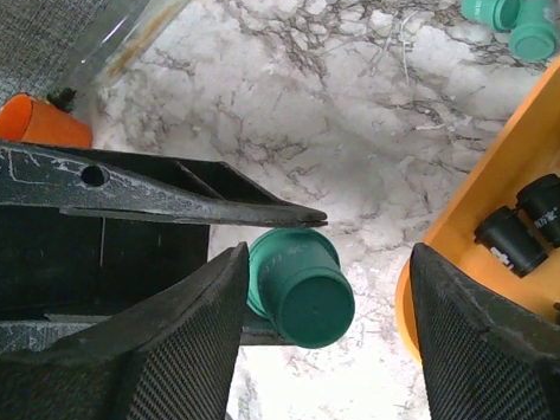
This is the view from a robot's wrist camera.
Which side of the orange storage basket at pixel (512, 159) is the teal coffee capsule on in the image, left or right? Left.
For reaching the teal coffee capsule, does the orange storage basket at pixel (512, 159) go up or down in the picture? Down.
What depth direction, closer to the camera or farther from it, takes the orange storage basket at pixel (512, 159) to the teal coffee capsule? Closer.
